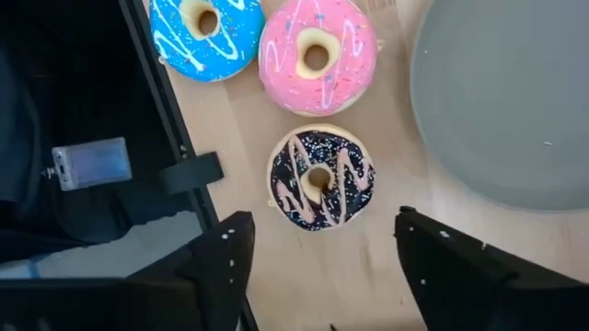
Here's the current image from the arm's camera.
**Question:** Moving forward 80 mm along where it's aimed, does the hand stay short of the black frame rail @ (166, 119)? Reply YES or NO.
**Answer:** YES

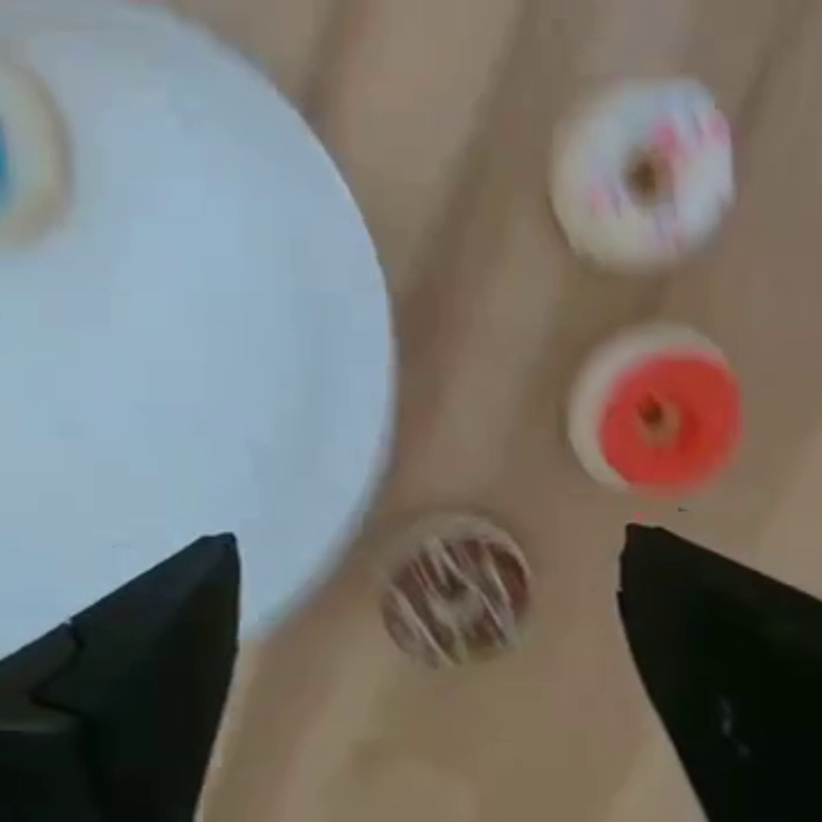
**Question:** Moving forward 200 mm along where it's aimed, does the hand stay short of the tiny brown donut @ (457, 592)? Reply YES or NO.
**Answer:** NO

